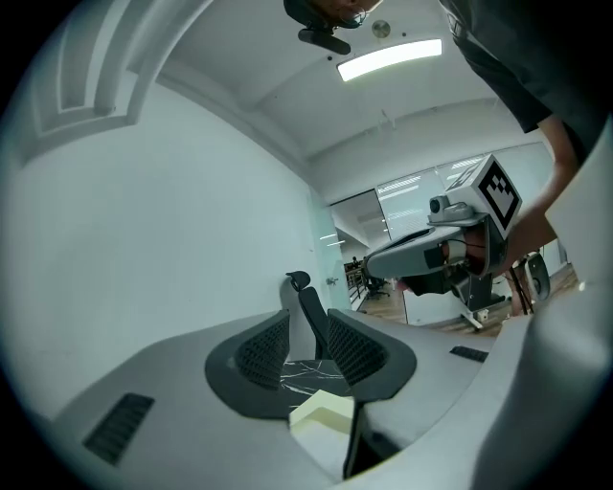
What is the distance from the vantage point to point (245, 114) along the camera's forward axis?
140.5 cm

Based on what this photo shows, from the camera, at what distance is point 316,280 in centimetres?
168.1

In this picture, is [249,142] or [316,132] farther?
[316,132]

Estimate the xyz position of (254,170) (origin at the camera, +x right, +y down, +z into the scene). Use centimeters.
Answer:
(-48.0, -68.3, 123.7)

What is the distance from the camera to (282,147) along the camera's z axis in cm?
205.3

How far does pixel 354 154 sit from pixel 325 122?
2.504ft

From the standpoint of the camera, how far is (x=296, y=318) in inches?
48.78

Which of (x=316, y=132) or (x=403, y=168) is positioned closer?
(x=403, y=168)

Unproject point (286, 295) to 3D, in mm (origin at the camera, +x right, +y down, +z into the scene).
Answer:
(-162, 456, 1217)

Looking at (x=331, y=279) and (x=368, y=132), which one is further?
(x=368, y=132)

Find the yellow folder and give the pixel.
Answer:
(327, 416)

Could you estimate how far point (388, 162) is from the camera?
6.559ft

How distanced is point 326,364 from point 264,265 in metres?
0.79

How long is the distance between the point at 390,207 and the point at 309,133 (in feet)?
6.08

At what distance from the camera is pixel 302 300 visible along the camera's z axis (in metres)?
0.98

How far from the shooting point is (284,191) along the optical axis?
159.4cm

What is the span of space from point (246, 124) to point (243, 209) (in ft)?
4.13

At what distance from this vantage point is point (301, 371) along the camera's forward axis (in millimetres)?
525
